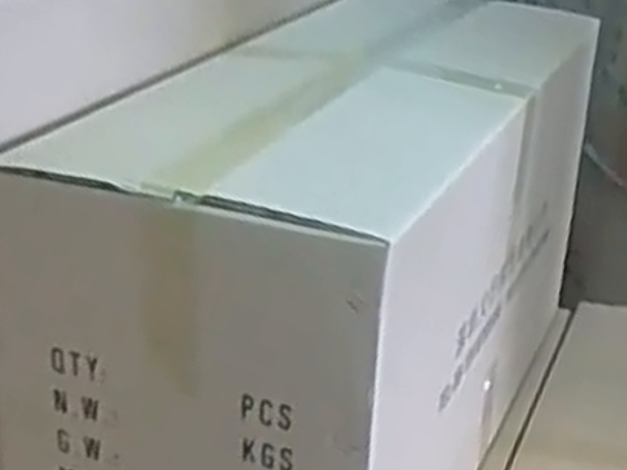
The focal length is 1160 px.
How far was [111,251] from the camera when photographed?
80.0 centimetres

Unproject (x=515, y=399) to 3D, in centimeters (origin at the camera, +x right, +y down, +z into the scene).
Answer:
(22.6, 18.5, 128.2)

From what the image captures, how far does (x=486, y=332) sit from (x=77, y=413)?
0.401 meters

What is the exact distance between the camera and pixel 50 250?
2.684ft

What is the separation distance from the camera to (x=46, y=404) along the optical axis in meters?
0.856

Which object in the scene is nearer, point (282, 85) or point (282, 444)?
point (282, 444)

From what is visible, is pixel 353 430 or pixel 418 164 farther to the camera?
pixel 418 164

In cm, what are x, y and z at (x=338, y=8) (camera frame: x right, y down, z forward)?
(2.9, -25.7, 134.6)

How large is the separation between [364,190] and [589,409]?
0.582 metres

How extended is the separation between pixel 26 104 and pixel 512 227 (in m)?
0.463

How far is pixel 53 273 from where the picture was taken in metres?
0.823

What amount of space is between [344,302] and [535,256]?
52.8 centimetres

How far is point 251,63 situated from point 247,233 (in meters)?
0.400

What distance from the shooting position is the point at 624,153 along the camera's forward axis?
5.351 feet

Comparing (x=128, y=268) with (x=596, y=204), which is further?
(x=596, y=204)

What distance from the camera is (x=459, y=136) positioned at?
941 millimetres

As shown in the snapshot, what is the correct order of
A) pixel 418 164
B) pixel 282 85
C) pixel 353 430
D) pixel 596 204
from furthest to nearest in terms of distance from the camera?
pixel 596 204, pixel 282 85, pixel 418 164, pixel 353 430

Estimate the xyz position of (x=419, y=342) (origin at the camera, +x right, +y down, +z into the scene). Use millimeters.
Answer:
(77, 78, 831)

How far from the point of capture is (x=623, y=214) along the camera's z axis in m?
1.736

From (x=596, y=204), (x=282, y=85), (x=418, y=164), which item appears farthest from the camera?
(x=596, y=204)

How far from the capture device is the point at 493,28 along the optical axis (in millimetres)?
1233

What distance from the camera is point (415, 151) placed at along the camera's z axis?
0.905 metres
